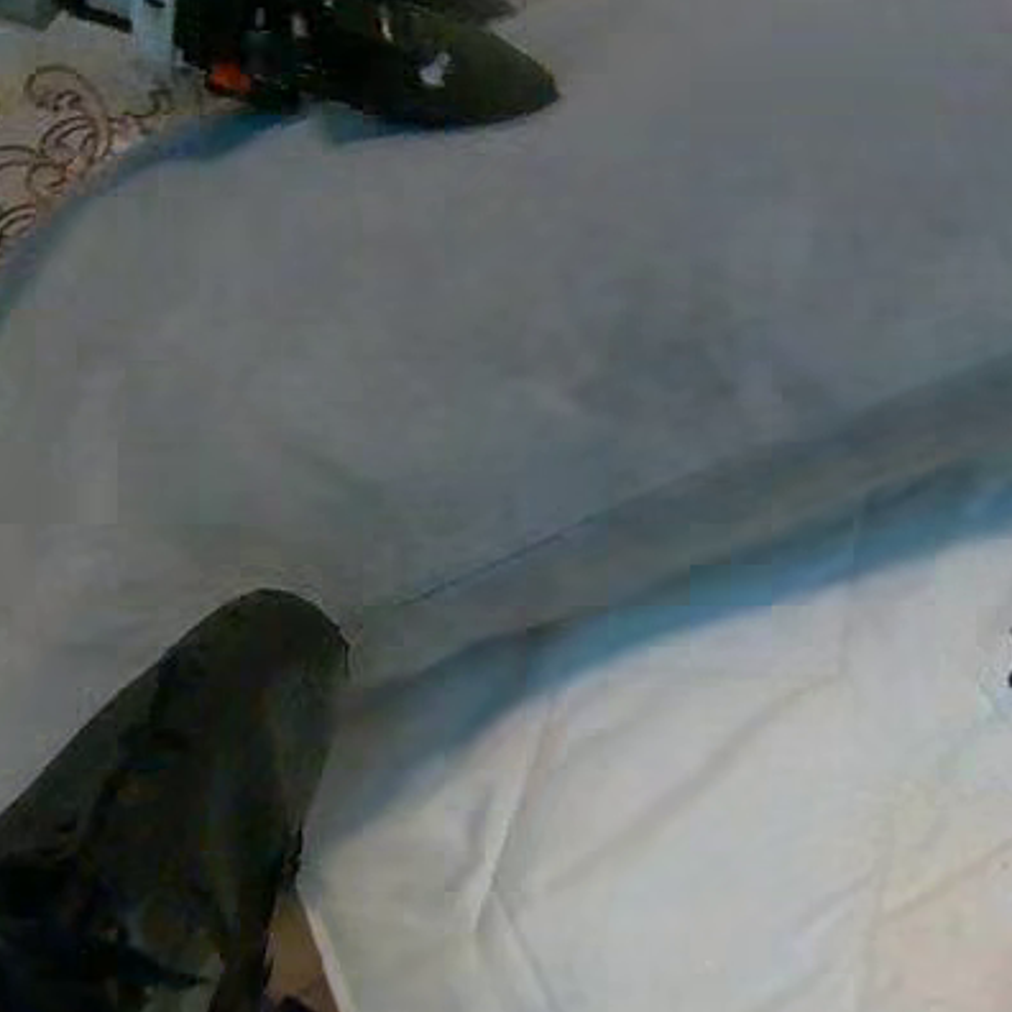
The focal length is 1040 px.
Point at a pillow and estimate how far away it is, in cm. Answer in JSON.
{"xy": [849, 213], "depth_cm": 26.5}
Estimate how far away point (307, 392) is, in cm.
26.4
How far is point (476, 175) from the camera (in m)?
0.279
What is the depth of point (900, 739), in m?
0.299
